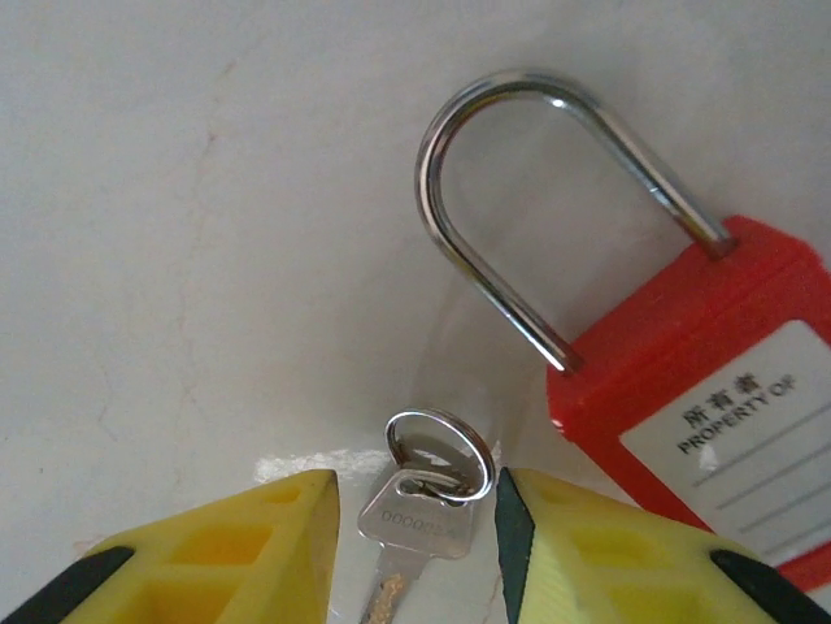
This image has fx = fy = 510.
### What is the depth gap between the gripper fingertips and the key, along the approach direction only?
0.2 inches

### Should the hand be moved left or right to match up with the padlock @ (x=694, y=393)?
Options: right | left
right

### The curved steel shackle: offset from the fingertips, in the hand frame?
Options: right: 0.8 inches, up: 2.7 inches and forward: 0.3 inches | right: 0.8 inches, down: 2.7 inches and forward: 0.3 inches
right: 0.8 inches, up: 2.7 inches and forward: 0.3 inches

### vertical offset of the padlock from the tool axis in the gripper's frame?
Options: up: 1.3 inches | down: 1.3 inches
up: 1.3 inches

